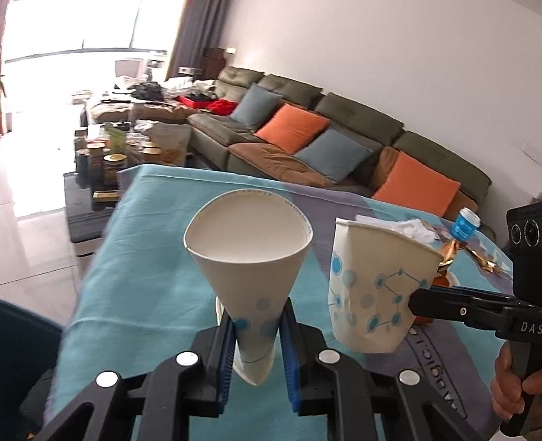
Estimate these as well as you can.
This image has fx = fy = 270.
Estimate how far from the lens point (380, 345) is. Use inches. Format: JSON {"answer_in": 6.8}
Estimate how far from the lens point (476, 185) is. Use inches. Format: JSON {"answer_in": 51.5}
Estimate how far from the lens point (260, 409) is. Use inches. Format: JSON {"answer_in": 5.3}
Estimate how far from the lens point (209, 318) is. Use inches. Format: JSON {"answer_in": 7.3}
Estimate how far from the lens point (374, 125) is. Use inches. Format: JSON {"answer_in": 67.7}
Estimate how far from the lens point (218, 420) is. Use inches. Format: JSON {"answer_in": 4.8}
